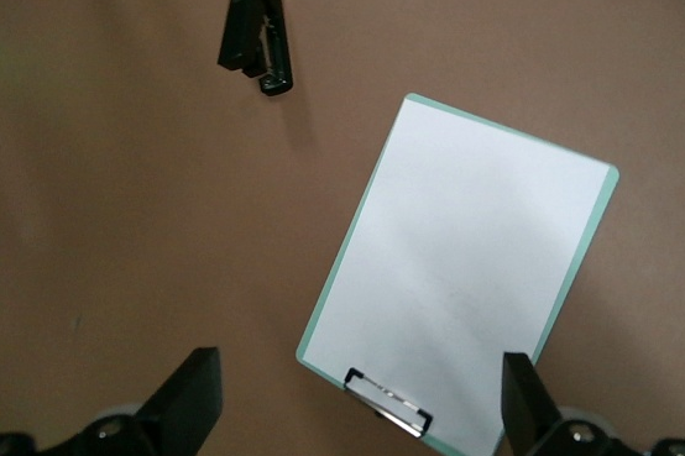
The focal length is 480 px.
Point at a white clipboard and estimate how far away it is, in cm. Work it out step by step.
Pixel: (477, 216)
Endpoints: (388, 416), (515, 131)
Apparent size = sqrt((515 - 388)**2 + (416 - 131)**2) = 312 px
Real size ~ 30.4 cm
Distance = focal length * real size / apparent size = 480 * 30.4 / 312 = 46.8 cm
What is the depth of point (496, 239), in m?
0.46
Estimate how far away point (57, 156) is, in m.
0.67
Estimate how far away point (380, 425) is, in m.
0.47
